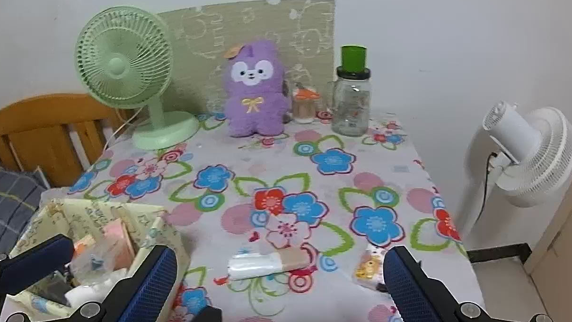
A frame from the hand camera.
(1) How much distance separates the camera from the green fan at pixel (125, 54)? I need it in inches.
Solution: 17.8 in
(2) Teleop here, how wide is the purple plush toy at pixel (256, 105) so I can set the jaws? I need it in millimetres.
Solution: 125 mm
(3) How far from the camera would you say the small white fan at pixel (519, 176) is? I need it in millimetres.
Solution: 545 mm
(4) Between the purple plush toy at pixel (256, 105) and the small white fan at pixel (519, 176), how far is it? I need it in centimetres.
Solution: 66.5 cm
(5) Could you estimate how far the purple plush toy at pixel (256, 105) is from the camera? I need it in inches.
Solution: 23.4 in
